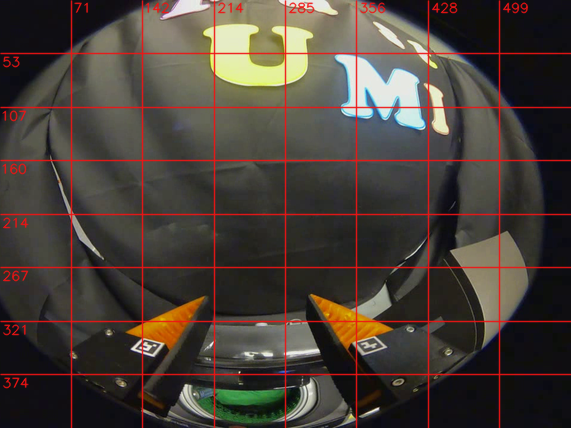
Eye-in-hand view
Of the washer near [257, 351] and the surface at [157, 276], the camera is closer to the washer near [257, 351].
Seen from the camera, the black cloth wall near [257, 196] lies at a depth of 56.6cm.
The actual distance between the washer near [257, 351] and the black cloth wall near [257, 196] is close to 45.6cm.
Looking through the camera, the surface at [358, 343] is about 6.8cm away.
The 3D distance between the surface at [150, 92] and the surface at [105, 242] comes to 49.4cm.
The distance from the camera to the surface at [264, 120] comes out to 47.7cm.
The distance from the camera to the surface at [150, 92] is 30.2cm.
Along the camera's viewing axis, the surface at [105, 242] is 37.1cm out.
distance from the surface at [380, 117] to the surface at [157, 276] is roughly 95.9cm
